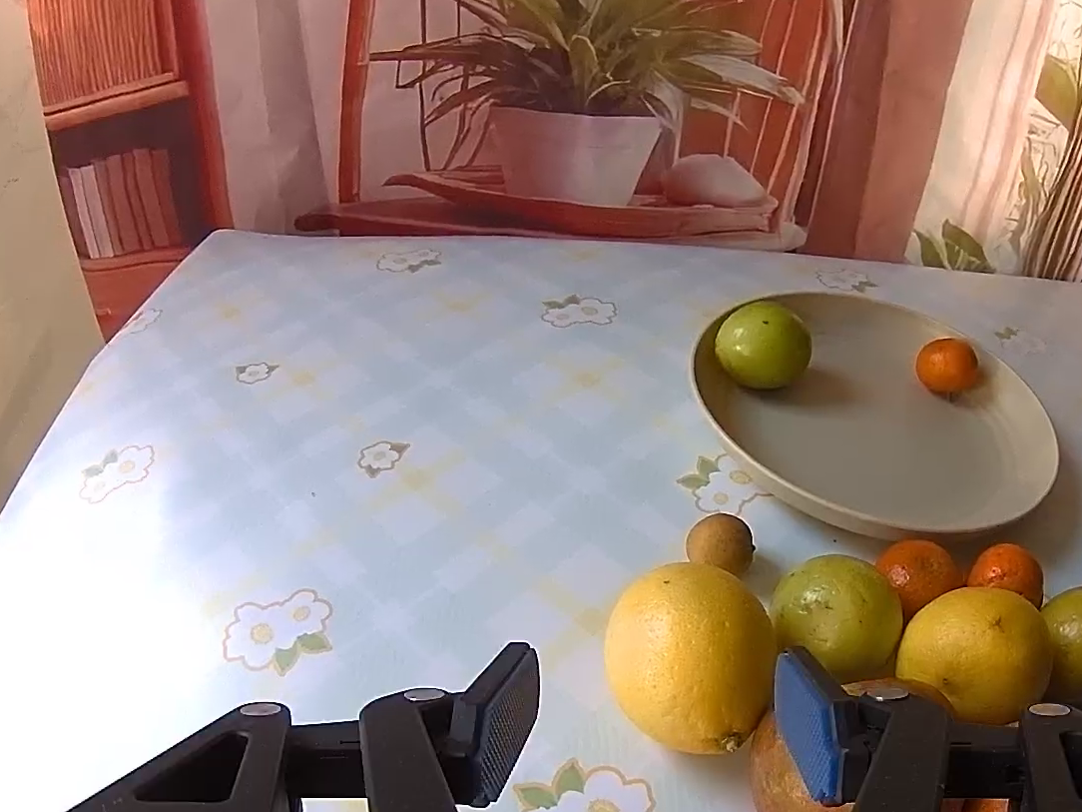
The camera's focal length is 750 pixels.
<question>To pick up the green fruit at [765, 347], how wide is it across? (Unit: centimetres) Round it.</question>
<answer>5 cm</answer>
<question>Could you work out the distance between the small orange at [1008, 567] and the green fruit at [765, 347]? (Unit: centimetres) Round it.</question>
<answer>16 cm</answer>
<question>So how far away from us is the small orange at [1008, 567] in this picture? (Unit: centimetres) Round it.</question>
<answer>27 cm</answer>
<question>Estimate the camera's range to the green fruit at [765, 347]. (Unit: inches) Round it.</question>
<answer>14 in</answer>
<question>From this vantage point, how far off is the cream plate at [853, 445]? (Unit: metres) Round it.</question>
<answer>0.36 m</answer>
